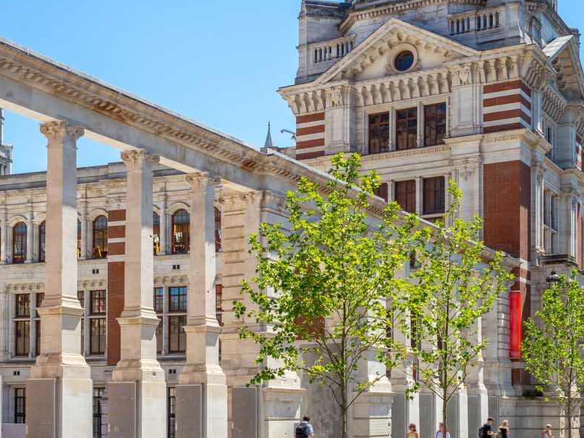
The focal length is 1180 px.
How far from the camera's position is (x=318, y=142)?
6311 centimetres

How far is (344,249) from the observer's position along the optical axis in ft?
90.8

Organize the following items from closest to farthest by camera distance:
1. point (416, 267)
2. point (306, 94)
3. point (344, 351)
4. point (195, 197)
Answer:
point (344, 351), point (195, 197), point (416, 267), point (306, 94)

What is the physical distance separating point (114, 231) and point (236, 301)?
29.1 metres

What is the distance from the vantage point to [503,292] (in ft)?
161

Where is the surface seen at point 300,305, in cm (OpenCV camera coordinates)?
(20, 198, 2725)

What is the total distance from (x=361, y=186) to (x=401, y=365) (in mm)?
13578

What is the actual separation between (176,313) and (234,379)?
28.6m

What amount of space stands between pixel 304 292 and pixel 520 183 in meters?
32.0

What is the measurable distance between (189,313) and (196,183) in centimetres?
358

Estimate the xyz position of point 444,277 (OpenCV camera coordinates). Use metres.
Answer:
(4.51, 1.71, 35.28)

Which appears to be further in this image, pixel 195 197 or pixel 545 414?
pixel 545 414

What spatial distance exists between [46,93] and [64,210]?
2.77m

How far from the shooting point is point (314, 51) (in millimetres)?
64226

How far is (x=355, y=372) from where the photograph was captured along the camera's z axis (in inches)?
1532

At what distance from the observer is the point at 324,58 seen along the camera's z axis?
64.1 m

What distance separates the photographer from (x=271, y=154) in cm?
3492

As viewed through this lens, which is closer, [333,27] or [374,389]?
[374,389]

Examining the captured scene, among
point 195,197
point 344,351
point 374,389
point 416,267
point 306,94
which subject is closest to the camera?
point 344,351

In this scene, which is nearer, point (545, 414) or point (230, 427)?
point (230, 427)

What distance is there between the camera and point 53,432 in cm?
2647

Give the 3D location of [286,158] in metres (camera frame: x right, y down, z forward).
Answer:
(-0.18, -1.86, 36.32)

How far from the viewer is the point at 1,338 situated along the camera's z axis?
63100mm
